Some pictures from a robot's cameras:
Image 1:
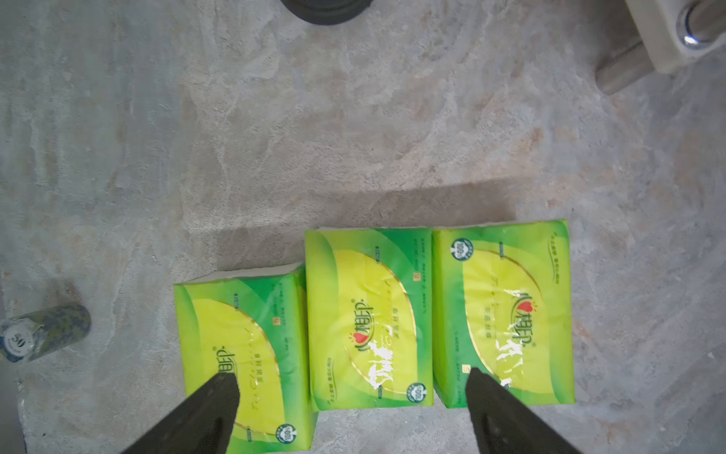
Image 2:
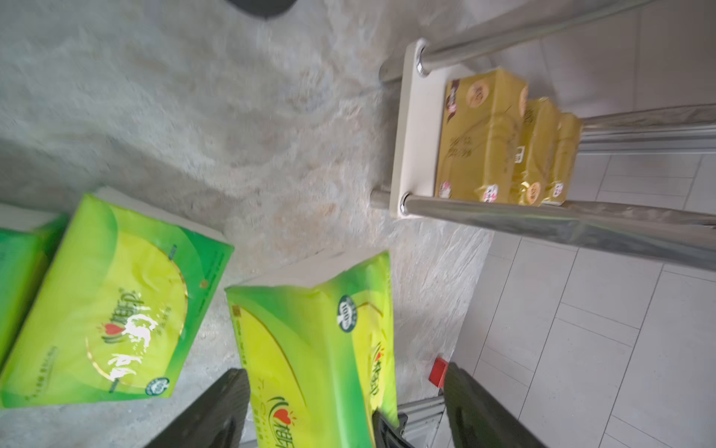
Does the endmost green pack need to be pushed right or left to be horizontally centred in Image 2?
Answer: right
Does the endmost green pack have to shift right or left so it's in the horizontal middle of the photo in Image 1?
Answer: left
